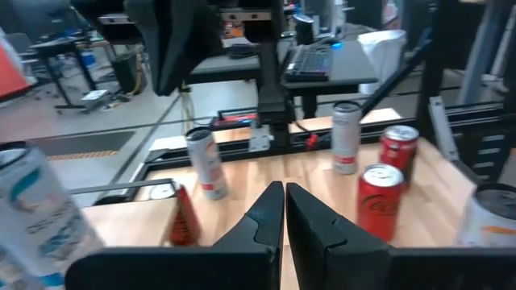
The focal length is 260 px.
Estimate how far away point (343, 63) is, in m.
1.118
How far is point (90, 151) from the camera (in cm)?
265.5
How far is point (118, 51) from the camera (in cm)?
404.4
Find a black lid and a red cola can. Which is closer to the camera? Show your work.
Black lid: pixel (495, 194), depth ≈ 28.9 cm
Red cola can: pixel (380, 181), depth ≈ 37.9 cm
Comparison: 28.9 < 37.9
Closer to the camera: black lid
